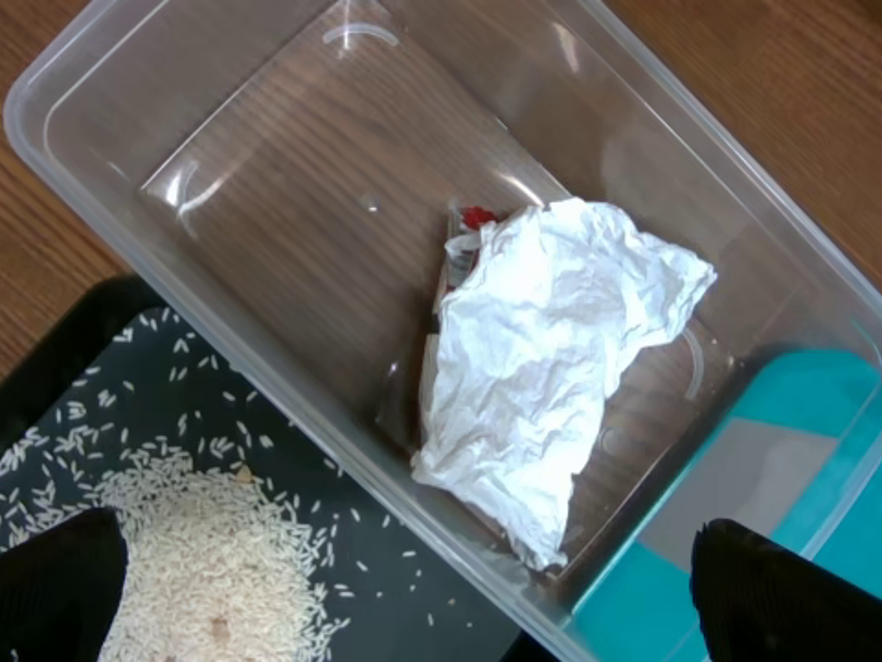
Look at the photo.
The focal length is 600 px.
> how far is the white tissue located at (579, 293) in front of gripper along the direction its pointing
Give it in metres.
Approximately 0.185 metres.
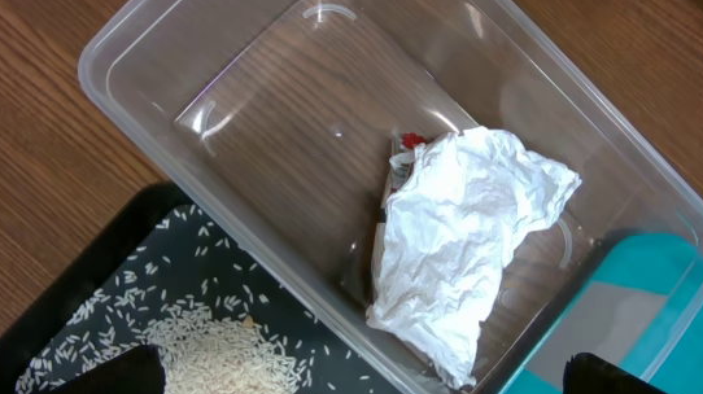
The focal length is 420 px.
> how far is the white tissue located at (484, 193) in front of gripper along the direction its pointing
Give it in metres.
Approximately 0.185 metres.
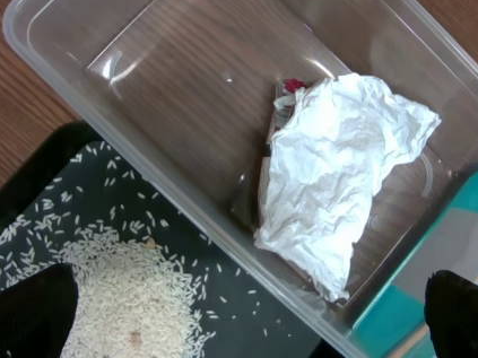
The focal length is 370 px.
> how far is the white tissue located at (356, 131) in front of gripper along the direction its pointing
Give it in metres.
Approximately 0.185 metres.
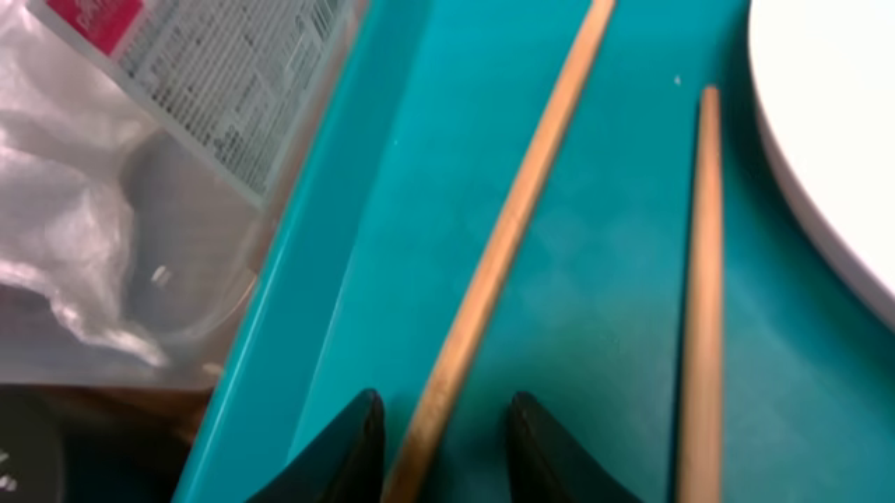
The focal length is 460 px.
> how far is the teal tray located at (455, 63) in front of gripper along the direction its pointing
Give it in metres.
Approximately 0.091 metres.
